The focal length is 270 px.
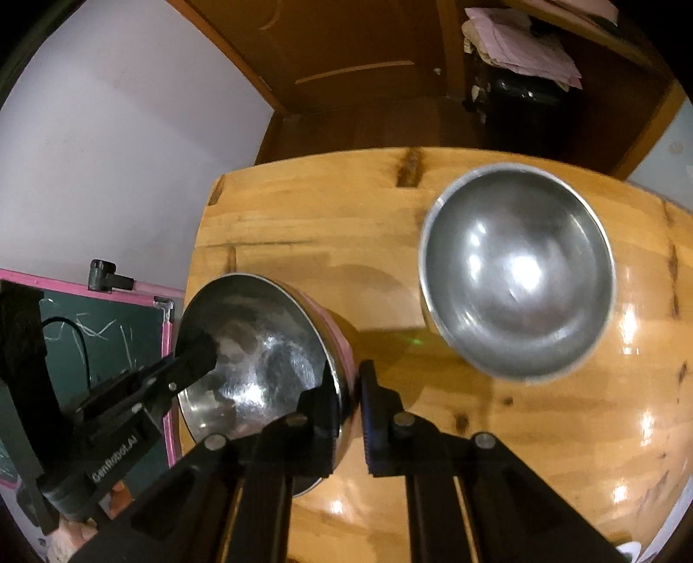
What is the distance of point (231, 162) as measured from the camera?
92.3cm

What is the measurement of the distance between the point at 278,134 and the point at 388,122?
564 millimetres

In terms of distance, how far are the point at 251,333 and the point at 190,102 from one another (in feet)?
3.297

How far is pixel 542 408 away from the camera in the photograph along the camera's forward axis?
0.133 metres

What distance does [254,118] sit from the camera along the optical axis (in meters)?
0.976

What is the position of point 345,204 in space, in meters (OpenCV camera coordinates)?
(-0.002, -0.074, 0.202)

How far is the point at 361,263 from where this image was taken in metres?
0.191

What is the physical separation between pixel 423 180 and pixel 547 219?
10.1 centimetres

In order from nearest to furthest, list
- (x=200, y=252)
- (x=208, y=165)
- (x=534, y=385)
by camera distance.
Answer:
(x=534, y=385) < (x=200, y=252) < (x=208, y=165)

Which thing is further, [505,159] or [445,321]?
[505,159]

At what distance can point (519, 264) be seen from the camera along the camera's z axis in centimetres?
12.7

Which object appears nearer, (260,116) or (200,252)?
(200,252)

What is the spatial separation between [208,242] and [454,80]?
1.145m

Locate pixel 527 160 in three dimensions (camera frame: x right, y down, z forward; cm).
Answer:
(14.5, -11.1, 15.7)

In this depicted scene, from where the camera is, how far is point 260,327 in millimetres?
156

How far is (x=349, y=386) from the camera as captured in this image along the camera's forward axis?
0.353 ft

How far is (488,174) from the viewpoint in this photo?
114 mm
